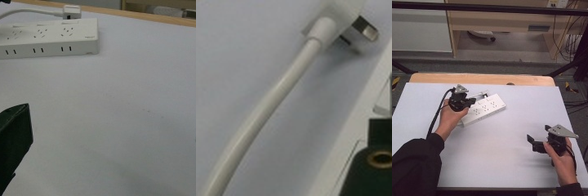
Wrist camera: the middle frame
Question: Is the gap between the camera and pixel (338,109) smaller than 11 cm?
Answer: no

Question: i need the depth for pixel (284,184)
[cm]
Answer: 18 cm

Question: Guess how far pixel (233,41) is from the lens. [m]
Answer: 0.23 m

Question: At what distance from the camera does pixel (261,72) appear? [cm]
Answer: 21 cm

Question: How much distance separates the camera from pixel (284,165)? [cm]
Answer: 18 cm

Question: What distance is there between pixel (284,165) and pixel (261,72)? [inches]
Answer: 2 in

